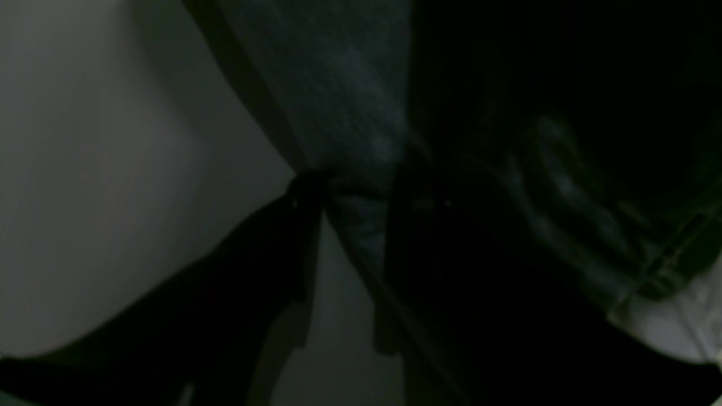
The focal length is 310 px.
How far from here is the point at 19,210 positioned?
4.67 inches

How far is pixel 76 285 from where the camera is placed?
0.119m

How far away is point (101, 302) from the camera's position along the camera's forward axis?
120 millimetres

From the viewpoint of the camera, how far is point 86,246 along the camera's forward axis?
0.121 m

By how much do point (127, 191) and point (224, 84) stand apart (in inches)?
2.33

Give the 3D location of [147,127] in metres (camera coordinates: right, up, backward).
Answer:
(-0.091, 0.033, -0.127)

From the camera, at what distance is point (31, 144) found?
12.1 cm

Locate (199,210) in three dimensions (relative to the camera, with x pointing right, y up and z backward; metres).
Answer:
(-0.069, -0.002, -0.126)

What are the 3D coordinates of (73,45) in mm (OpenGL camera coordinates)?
(-123, 68, -126)

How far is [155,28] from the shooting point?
0.426 feet

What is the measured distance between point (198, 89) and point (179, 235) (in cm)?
6.2

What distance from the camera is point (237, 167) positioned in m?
0.129

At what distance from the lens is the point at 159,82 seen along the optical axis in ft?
0.421

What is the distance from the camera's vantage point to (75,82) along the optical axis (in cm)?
12.5

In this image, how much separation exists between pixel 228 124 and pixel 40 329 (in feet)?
0.353

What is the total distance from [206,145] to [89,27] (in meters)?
0.071

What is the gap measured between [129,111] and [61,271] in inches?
2.73

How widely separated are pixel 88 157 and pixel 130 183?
0.065ft
